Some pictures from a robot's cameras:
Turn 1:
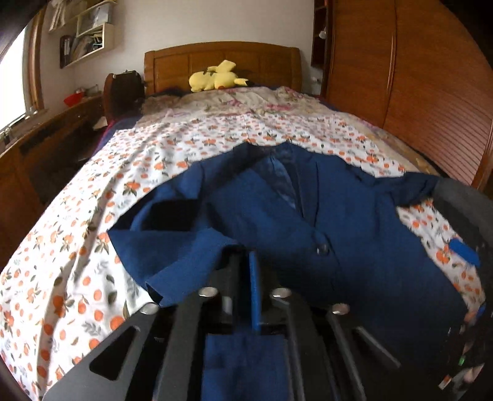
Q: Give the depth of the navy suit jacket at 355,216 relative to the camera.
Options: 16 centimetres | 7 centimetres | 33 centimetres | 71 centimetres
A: 33 centimetres
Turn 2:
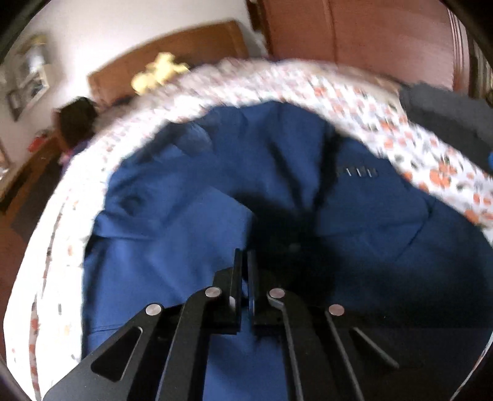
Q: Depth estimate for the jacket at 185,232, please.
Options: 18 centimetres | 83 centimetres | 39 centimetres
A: 18 centimetres
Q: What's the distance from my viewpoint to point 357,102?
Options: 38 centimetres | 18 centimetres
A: 38 centimetres
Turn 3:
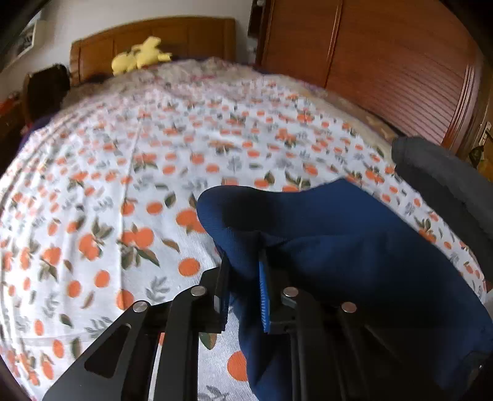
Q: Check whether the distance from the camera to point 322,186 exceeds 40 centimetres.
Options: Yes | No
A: No
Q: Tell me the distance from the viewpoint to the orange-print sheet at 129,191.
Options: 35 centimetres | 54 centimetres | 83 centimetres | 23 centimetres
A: 23 centimetres
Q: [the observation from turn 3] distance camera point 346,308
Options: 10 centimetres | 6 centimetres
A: 6 centimetres
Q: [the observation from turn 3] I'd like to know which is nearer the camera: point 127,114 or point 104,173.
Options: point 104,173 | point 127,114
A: point 104,173
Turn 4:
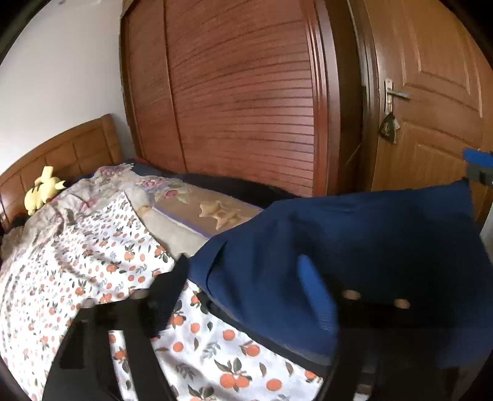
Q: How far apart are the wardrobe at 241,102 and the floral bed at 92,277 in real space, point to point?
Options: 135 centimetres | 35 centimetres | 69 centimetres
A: 69 centimetres
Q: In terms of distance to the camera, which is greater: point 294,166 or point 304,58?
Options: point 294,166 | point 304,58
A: point 294,166
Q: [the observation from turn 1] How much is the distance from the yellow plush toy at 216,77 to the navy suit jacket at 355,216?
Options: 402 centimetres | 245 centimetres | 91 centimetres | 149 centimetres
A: 149 centimetres
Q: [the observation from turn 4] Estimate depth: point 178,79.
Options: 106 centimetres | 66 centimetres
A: 66 centimetres
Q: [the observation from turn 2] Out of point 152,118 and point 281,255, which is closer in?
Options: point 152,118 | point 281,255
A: point 281,255
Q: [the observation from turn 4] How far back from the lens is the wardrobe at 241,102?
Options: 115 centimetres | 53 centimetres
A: 53 centimetres
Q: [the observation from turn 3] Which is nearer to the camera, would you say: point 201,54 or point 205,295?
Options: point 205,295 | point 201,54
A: point 205,295
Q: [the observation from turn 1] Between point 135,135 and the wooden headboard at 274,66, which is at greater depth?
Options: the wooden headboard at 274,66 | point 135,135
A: the wooden headboard at 274,66
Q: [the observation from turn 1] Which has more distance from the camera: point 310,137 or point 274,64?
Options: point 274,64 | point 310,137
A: point 274,64
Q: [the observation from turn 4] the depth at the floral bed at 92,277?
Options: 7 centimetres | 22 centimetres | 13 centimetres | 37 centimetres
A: 37 centimetres
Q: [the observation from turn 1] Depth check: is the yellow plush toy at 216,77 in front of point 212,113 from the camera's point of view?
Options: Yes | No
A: No
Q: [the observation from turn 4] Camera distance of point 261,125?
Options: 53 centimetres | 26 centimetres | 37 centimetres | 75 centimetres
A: 53 centimetres
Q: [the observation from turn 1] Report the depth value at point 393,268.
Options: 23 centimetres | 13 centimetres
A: 23 centimetres
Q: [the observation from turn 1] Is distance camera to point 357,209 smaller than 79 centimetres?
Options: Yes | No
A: Yes
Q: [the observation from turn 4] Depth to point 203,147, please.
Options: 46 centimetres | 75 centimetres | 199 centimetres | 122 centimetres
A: 75 centimetres
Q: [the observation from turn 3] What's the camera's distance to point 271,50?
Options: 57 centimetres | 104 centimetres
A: 104 centimetres
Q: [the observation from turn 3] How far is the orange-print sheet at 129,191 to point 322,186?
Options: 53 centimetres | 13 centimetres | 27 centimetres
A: 27 centimetres
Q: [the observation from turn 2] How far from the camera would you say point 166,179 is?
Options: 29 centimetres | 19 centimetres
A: 29 centimetres
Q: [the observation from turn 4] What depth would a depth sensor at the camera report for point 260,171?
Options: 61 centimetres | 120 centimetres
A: 61 centimetres
